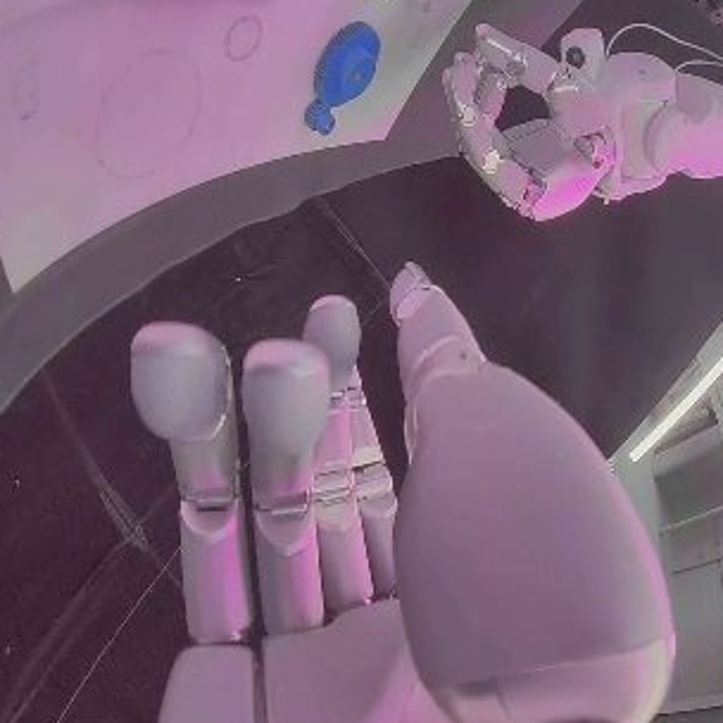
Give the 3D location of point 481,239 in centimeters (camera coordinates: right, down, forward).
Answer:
(30.7, -26.7, 79.4)

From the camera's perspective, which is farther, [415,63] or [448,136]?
[448,136]

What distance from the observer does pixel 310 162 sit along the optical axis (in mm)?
319

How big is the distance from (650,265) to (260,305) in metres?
1.04

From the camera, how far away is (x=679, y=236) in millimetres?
590

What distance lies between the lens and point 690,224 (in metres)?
0.56

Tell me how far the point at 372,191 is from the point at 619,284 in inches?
28.53

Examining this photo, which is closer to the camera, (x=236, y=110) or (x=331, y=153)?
(x=236, y=110)

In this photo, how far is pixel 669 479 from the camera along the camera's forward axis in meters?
1.81

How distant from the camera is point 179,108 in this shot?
0.16 meters

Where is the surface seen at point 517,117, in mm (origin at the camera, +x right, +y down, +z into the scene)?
(350, -490, 646)

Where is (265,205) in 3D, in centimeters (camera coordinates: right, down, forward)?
(-9.9, -12.5, 31.1)

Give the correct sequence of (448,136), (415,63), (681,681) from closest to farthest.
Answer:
(415,63) < (448,136) < (681,681)

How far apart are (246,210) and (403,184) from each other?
594 mm

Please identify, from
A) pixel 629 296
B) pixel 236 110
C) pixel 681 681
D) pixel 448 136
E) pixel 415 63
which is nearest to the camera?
pixel 236 110

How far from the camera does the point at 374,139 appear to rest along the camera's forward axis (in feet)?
1.23

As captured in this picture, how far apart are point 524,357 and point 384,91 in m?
0.79

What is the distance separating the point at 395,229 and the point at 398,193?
7.8 cm

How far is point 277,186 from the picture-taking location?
304 millimetres

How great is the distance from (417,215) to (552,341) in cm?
49.8

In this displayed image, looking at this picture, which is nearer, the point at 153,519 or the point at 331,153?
the point at 331,153

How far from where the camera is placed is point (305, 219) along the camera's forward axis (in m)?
0.84

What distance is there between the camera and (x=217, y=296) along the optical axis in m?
0.69
